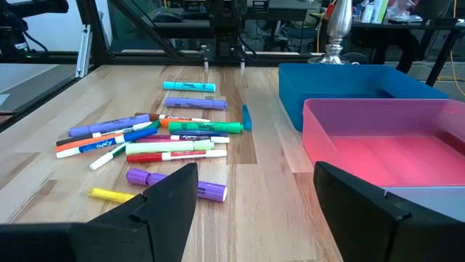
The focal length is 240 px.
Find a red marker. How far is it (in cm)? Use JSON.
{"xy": [168, 156], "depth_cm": 32.4}
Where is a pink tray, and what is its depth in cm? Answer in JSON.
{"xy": [389, 139], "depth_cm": 38.9}
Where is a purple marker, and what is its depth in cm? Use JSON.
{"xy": [121, 123], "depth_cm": 38.1}
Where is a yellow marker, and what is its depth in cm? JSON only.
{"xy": [100, 193], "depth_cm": 26.7}
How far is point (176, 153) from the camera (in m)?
0.329
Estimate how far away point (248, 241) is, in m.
0.228
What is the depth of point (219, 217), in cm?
25.2
